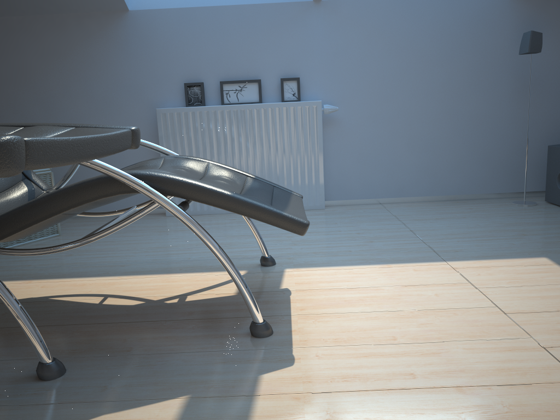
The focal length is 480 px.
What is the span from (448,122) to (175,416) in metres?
3.12

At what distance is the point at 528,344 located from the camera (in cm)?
144

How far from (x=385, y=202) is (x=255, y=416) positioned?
280 centimetres

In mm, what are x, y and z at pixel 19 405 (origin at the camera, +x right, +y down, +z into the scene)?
(-672, 504, 1250)

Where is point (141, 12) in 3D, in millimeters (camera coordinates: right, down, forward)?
(-1001, -1427, 3500)

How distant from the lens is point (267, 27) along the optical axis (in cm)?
352

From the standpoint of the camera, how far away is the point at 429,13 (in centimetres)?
349

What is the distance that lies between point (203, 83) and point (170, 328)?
2329mm

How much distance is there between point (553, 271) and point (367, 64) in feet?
6.81

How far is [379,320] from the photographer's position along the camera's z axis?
65.1 inches

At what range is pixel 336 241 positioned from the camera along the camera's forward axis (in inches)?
107

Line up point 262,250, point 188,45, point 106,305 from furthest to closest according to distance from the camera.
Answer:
1. point 188,45
2. point 262,250
3. point 106,305

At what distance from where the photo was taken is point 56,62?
3.57 metres

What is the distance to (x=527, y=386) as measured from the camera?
122cm

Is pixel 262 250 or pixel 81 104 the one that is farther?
pixel 81 104

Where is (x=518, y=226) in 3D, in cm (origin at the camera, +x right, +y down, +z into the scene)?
(140, 9, 285)

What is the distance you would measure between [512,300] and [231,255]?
1341mm

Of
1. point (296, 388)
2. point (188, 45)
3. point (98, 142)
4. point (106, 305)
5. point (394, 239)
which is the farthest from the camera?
point (188, 45)

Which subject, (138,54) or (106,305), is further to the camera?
(138,54)

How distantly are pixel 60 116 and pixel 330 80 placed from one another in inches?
80.3

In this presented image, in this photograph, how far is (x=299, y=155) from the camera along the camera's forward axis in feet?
11.7

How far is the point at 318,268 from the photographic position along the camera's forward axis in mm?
2250
